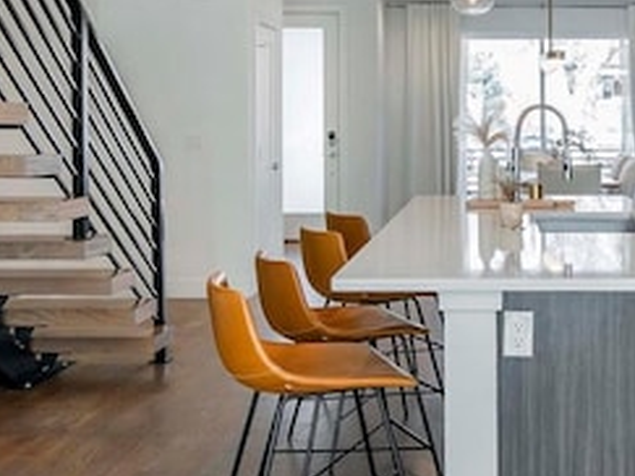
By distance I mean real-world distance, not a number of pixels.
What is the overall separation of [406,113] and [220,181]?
4513mm

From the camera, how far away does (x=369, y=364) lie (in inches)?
117

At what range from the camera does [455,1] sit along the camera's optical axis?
211 inches

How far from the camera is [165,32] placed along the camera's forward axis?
804 cm

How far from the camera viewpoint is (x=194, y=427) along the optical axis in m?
4.73

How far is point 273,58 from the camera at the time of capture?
900 cm

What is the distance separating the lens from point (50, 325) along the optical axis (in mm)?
5317

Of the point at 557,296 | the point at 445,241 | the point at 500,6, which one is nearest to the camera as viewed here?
the point at 557,296

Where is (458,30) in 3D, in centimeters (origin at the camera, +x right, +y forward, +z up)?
(155, 1205, 229)

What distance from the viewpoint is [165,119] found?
8.10m

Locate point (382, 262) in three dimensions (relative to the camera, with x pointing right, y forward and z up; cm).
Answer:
(17, 292, -7)

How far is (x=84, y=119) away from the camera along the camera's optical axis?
5.13m

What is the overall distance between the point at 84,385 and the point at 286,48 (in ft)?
21.4

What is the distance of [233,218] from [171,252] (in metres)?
0.54

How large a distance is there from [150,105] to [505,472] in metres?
5.95

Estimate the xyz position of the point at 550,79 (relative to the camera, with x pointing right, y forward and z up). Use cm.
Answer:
(265, 1236, 181)

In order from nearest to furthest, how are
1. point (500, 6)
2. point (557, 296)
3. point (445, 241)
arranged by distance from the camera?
point (557, 296), point (445, 241), point (500, 6)

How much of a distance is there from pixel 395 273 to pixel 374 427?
2.04m

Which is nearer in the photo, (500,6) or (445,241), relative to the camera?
(445,241)

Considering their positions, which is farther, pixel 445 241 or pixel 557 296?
pixel 445 241

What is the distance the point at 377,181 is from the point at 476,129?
5.70 metres

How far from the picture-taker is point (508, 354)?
8.45 feet
